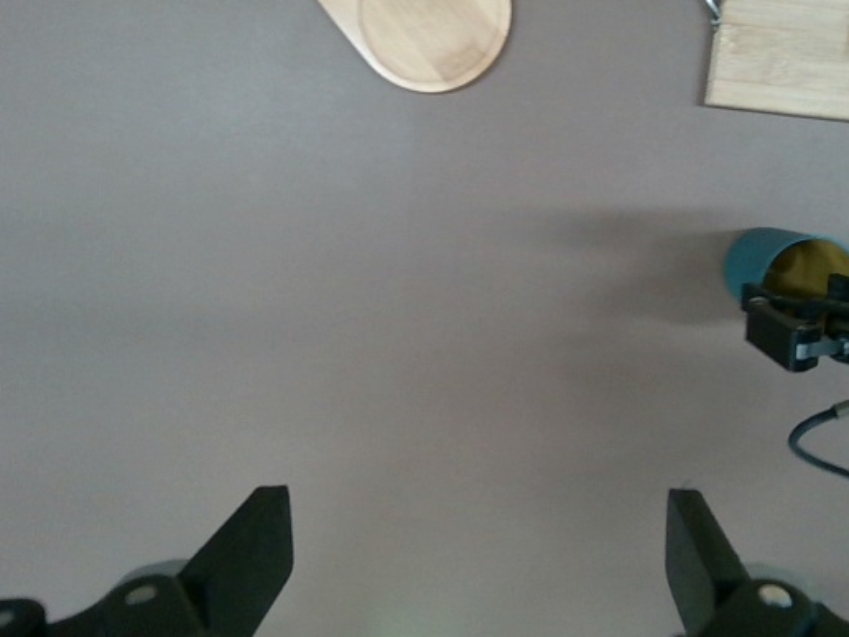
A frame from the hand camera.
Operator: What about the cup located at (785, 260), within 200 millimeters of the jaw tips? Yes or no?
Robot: No.
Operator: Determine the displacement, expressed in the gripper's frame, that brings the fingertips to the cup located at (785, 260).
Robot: Right 233 millimeters, up 49 millimeters, forward 374 millimeters.
